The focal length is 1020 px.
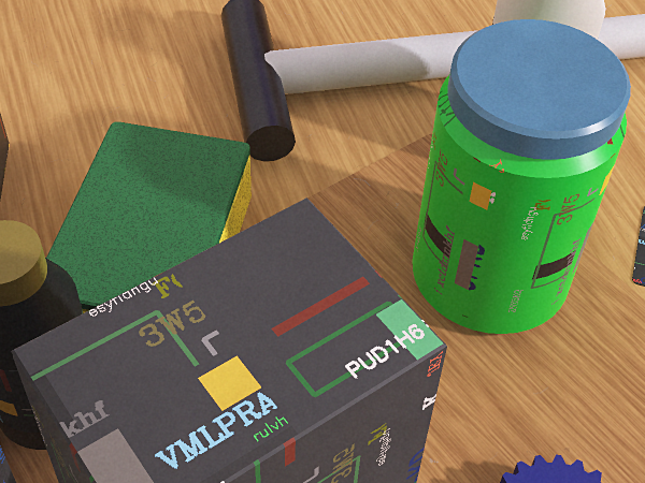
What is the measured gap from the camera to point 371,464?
297mm

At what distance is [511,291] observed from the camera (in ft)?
1.465

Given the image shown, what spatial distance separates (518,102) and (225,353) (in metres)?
0.177

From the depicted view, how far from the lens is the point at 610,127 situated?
38.6 cm

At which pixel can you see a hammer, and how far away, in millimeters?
[386,63], 568 millimeters

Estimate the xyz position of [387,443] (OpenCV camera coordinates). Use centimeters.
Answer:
(1.9, 5.8, 29.4)

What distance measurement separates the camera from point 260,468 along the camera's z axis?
0.251 meters

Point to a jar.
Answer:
(517,172)

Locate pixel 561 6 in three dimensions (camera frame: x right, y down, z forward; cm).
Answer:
(10.6, -10.5, 45.5)

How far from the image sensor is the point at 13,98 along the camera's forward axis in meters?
0.571

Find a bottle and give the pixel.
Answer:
[10, 315]

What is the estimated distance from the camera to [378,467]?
0.302 metres

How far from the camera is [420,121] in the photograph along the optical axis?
56.9 centimetres

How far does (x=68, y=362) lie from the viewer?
264 millimetres
